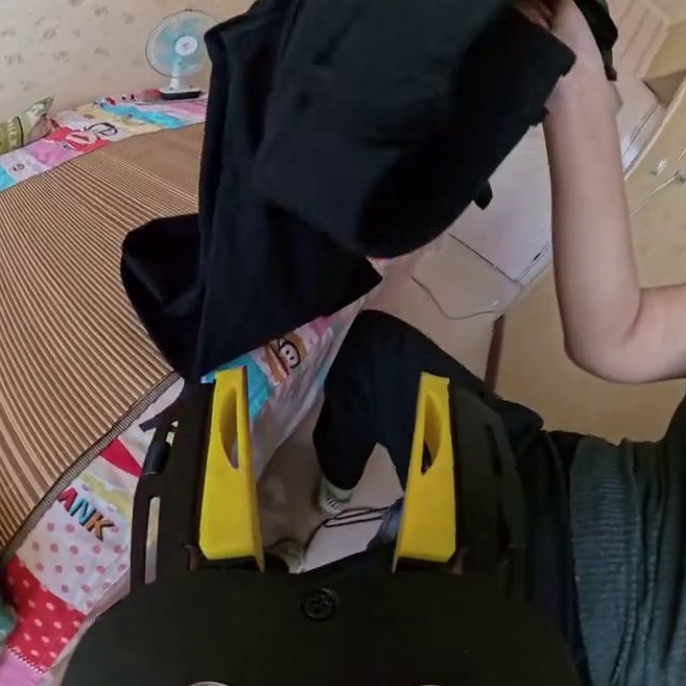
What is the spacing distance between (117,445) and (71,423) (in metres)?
0.083

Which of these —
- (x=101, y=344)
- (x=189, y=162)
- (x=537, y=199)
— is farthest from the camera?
(x=537, y=199)

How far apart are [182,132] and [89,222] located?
67.9 cm

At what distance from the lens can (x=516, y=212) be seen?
7.292ft

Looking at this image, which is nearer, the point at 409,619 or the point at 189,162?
the point at 409,619

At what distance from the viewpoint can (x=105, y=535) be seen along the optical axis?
0.828ft

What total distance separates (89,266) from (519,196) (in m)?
2.853

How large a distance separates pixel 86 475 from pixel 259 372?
0.308 m

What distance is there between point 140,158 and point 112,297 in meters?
0.651

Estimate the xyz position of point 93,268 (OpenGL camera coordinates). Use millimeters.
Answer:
(-490, 161, -454)

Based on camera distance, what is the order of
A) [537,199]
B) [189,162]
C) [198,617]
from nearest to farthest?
[198,617] < [189,162] < [537,199]

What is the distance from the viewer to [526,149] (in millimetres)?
1894

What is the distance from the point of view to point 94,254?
473 mm

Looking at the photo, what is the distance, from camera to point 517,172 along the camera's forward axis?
203.9cm

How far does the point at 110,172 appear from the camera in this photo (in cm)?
64.7

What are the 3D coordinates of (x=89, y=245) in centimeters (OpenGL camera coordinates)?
(-54.1, 22.6, -48.1)

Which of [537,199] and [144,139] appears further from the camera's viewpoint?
[537,199]

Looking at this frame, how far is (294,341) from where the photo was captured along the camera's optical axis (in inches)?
21.35

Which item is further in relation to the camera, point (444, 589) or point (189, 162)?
point (189, 162)

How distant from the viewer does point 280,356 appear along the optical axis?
0.515m

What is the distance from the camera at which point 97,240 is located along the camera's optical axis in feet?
1.626

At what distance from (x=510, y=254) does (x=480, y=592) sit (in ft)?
9.694

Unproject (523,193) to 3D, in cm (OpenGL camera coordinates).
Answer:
(153.6, 130.9, -210.8)
